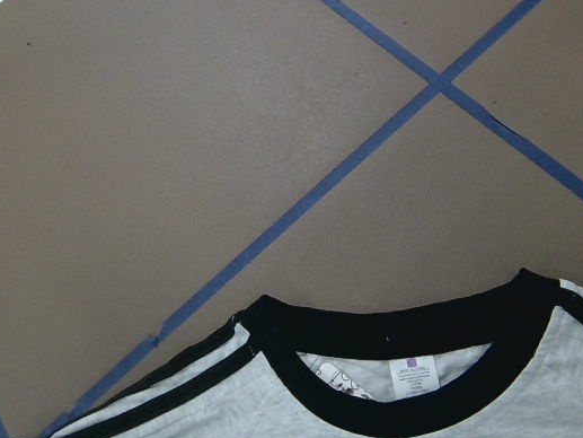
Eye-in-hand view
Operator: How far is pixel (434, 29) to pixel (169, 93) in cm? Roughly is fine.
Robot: The estimated distance from pixel (169, 93) to pixel (434, 29) is 21 cm.
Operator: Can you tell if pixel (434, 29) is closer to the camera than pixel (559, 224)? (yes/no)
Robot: no
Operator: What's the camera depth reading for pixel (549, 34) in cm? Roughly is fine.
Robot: Pixel (549, 34) is at a depth of 36 cm.
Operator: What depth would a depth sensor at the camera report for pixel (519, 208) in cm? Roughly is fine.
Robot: The photo places pixel (519, 208) at a depth of 32 cm.
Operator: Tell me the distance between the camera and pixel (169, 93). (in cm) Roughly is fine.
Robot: Along the camera's viewing axis, pixel (169, 93) is 43 cm out.
